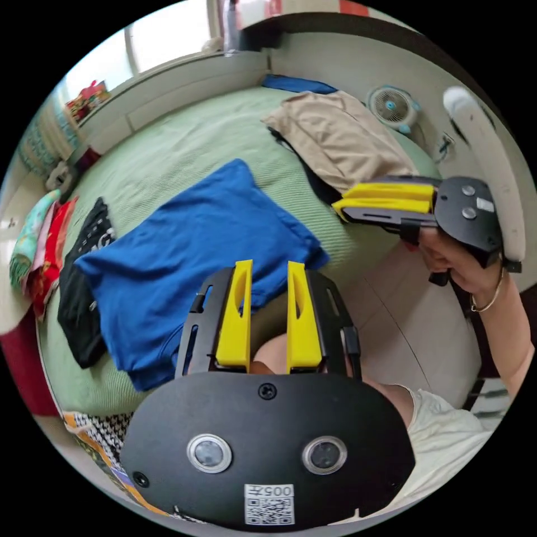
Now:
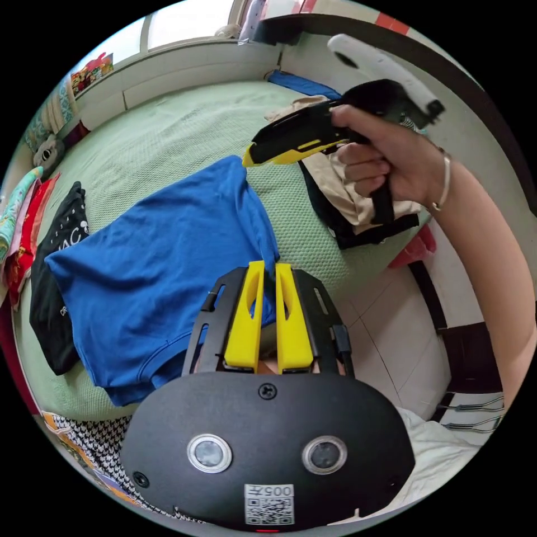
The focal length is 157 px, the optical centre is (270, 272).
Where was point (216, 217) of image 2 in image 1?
[227, 210]
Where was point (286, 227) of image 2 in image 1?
[289, 210]
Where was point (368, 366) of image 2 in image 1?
[394, 355]
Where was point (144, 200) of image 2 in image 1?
[163, 205]
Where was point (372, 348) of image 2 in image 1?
[399, 336]
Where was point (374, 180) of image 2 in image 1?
moved
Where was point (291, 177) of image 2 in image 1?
[290, 168]
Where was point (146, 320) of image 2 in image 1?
[169, 302]
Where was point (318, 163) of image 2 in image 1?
[310, 150]
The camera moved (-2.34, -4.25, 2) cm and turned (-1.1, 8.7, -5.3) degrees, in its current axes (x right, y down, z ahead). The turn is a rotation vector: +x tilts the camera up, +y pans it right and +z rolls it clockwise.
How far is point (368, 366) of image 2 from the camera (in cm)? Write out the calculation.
In image 1: (394, 355)
Lens distortion: too large to triangulate
Estimated depth ≈ 72.7 cm
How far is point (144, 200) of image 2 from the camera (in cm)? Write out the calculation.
In image 1: (163, 205)
Lens distortion: too large to triangulate
Estimated depth ≈ 22.4 cm
